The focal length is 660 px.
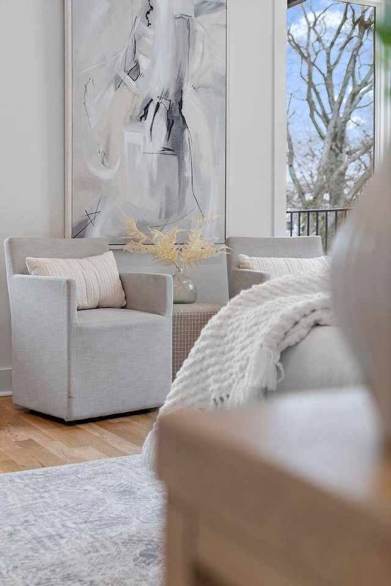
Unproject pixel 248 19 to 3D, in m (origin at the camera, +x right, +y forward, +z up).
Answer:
(0.39, 4.77, 1.97)

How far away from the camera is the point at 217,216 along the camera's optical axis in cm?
462

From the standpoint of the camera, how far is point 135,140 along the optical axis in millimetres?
4309

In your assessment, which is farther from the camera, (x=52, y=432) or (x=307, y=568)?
(x=52, y=432)

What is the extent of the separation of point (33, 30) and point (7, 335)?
1.85 metres

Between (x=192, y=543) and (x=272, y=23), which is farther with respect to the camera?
(x=272, y=23)

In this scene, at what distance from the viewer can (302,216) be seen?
307 inches

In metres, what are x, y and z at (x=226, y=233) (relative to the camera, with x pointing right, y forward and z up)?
(0.22, 4.70, 0.42)

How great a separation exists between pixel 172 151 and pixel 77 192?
2.40ft

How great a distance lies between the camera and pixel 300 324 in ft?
4.61

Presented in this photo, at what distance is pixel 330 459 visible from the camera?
0.46m

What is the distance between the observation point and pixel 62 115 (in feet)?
13.5

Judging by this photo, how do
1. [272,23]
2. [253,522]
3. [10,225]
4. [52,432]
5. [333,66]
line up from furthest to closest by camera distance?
[333,66] → [272,23] → [10,225] → [52,432] → [253,522]

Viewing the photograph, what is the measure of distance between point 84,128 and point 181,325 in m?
1.40

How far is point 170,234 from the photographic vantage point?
160 inches

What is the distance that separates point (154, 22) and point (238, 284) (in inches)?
71.7

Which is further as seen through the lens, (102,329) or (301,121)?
(301,121)

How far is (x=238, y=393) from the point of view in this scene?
142 centimetres

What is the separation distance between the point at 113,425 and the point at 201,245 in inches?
55.3

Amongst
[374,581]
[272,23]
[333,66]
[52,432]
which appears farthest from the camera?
[333,66]

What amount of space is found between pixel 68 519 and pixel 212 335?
827 millimetres

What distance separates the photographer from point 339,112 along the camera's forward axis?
7.62 meters

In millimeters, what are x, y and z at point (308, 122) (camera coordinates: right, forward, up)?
(1293, 7578, 1955)
